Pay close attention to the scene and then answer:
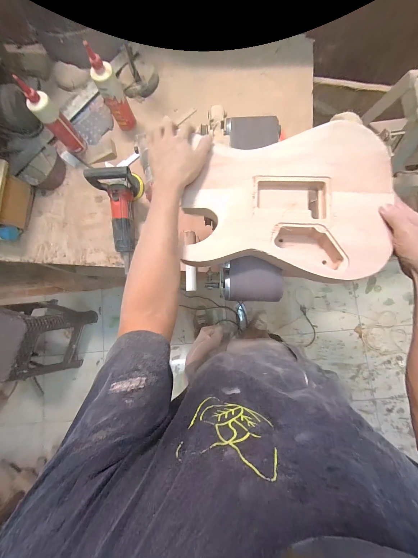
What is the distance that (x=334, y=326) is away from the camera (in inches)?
52.42

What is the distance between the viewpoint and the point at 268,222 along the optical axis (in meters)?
0.39

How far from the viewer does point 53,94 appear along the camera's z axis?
0.81 metres

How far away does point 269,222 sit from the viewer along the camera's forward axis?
391mm

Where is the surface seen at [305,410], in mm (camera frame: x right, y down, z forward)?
(118, 160, 266)

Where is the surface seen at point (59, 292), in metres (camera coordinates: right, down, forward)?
(-0.991, 0.092, 1.456)

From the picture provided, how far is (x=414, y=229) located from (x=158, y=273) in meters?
0.40

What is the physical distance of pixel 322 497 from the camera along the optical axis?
0.16 m

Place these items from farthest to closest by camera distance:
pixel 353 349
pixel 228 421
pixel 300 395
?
pixel 353 349, pixel 300 395, pixel 228 421

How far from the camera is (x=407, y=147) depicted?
0.63 metres

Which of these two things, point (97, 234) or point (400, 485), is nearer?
point (400, 485)

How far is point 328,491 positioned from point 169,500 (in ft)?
0.39

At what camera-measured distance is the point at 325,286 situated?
1.37 meters

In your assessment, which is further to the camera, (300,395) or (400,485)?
(300,395)

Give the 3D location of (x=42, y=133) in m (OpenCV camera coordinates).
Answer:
(-0.577, -0.506, 0.760)

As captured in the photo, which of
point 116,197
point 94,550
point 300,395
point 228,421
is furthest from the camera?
point 116,197

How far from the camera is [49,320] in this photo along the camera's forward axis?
1.12m

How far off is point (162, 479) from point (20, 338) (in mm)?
1159

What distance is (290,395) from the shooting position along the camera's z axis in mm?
296

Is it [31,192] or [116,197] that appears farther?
[31,192]

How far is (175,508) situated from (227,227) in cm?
35.4

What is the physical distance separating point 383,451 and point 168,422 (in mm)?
211

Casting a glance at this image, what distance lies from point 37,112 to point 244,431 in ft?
2.97
